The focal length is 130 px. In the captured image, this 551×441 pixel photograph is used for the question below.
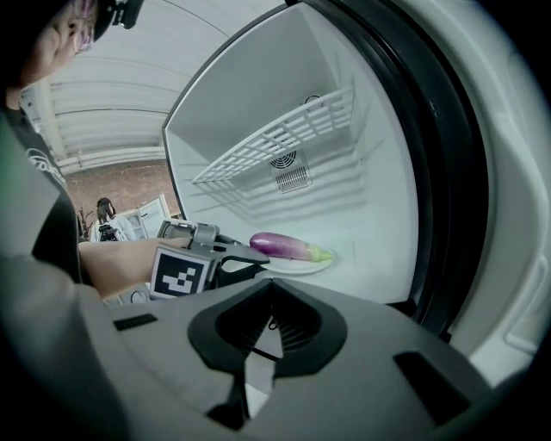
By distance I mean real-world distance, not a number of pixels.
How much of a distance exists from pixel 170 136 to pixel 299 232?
1.439 ft

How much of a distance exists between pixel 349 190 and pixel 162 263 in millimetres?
360

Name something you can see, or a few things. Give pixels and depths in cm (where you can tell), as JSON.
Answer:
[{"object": "eggplant", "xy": [283, 245], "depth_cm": 24.6}, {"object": "plate", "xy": [296, 267]}]

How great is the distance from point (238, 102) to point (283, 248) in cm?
34.3

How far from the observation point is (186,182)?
0.278 m

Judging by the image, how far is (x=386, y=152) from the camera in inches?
4.14

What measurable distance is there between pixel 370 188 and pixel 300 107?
19.5 centimetres

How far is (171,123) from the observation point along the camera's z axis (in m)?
0.230

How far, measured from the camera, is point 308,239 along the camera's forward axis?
1.170ft

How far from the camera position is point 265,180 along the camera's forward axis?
388 mm

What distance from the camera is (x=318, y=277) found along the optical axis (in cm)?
19.9

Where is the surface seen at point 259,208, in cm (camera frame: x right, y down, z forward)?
(-4.7, -2.1, 42.8)

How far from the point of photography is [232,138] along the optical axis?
0.374m

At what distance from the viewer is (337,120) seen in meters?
0.185

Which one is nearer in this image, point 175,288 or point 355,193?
point 175,288

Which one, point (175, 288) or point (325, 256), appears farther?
point (325, 256)

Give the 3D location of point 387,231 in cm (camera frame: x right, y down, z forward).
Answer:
(17.2, 2.4, 16.0)

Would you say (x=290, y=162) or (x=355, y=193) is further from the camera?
(x=290, y=162)
